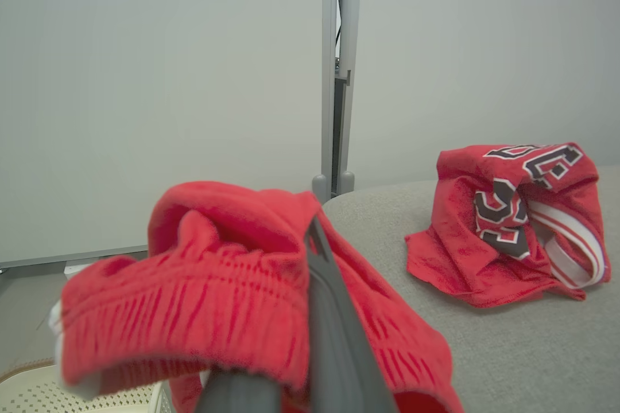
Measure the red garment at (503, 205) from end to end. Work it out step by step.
Real span ~ 14.0 cm
Edges: (499, 145), (511, 301)
Span in pixels = sqrt((511 - 499)**2 + (301 - 145)**2) = 156 px
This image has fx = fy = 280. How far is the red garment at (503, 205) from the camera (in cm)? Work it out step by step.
Depth = focal length * real span / span in pixels = 280 * 14.0 / 156 = 25.1 cm
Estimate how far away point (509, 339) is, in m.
0.23
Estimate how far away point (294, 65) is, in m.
0.61
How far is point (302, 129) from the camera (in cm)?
69.1
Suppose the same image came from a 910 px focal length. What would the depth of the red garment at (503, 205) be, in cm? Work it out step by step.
Depth = focal length * real span / span in pixels = 910 * 14.0 / 156 = 81.7 cm
